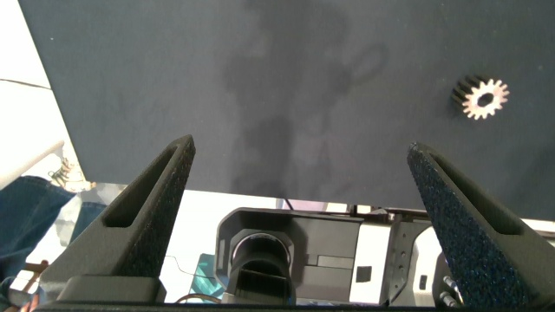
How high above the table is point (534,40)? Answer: 0 mm.
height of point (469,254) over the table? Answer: 241 mm.
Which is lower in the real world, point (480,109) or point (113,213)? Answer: Point (480,109).
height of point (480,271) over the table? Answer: 246 mm.
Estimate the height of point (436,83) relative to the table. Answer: 0 mm.
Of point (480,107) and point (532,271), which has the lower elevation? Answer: Point (480,107).
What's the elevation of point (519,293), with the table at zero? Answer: 257 mm.
